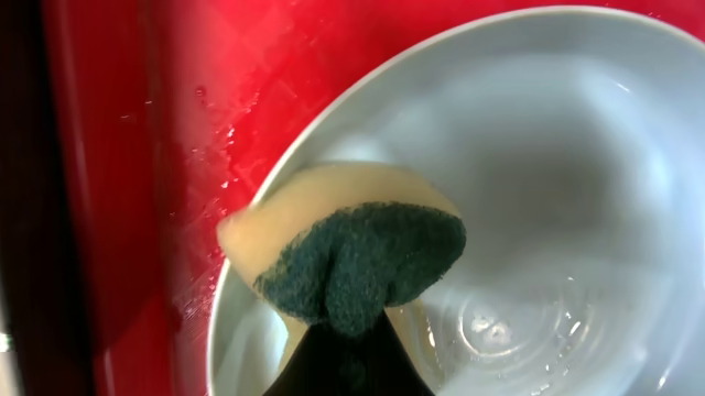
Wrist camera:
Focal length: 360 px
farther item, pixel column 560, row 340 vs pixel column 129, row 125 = pixel column 560, row 340
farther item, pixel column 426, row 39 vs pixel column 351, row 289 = pixel column 426, row 39
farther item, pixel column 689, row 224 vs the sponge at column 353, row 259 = pixel column 689, row 224
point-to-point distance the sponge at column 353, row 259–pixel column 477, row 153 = 5.4 centimeters
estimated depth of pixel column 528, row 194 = 11.4 centimeters
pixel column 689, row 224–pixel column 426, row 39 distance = 11.9 centimeters
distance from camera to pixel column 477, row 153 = 10.6 centimeters
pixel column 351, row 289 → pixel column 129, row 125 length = 6.7 centimeters
